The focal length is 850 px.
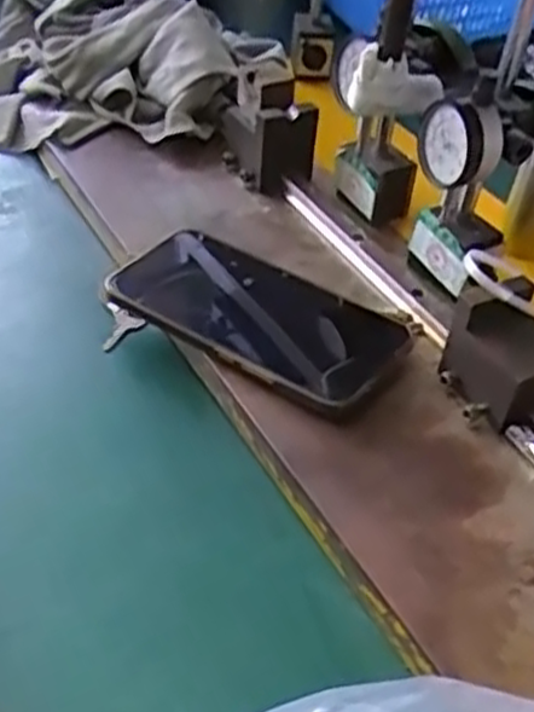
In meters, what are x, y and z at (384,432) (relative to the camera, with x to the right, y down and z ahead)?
(0.058, 0.038, 0.416)

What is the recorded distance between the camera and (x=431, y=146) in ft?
1.390

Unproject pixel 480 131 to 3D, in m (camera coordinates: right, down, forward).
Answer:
(0.098, -0.101, 0.408)

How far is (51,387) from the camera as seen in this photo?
18.02 inches

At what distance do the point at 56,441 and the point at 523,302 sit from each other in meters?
0.244

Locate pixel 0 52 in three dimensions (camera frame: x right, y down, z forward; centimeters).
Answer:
(-21.6, -24.3, 71.8)

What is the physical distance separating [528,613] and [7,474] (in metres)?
0.251

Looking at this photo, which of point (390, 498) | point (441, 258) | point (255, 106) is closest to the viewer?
point (390, 498)

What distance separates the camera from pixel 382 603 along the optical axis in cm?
34.7

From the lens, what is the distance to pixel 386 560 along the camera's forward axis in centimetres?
35.6

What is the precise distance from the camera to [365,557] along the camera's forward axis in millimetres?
357

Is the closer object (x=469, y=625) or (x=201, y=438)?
(x=469, y=625)

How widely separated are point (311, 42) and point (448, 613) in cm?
49.1

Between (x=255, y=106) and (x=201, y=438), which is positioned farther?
(x=255, y=106)

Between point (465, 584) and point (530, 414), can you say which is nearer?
point (465, 584)

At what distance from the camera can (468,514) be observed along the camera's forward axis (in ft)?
1.238

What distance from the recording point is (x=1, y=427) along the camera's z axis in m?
0.436

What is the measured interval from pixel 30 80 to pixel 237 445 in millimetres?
375

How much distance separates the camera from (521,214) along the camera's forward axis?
0.529m

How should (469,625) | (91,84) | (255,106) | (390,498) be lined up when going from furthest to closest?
1. (91,84)
2. (255,106)
3. (390,498)
4. (469,625)

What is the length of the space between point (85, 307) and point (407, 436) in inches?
8.28

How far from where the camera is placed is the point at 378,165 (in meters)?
0.548

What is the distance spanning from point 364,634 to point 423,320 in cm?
19.2
